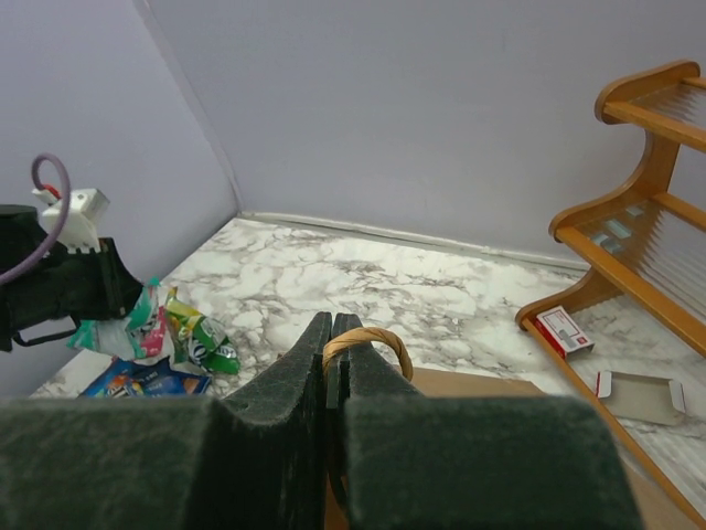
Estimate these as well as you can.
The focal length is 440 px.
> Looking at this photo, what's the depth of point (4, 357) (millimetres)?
690 mm
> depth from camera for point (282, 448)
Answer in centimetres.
4.8 cm
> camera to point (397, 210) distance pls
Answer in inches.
31.5 in
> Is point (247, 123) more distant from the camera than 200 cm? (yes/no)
no
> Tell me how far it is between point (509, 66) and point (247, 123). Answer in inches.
20.0 in
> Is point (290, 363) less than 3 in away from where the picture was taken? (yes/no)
no
